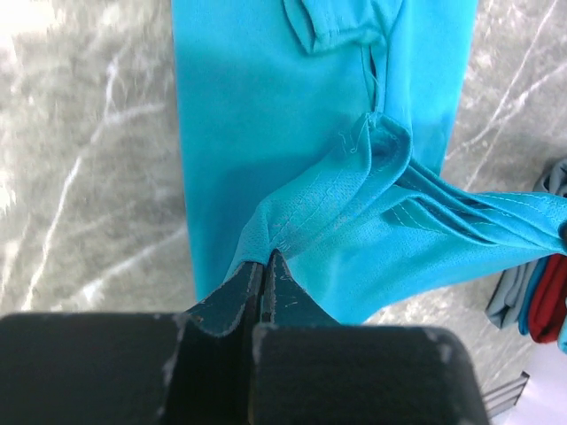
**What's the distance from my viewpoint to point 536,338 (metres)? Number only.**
0.40

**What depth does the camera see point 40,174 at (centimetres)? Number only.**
16

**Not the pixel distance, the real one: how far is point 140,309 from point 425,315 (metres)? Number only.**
0.30

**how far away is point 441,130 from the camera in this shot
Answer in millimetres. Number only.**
260

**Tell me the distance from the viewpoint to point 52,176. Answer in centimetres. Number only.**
16

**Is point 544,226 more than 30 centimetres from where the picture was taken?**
no

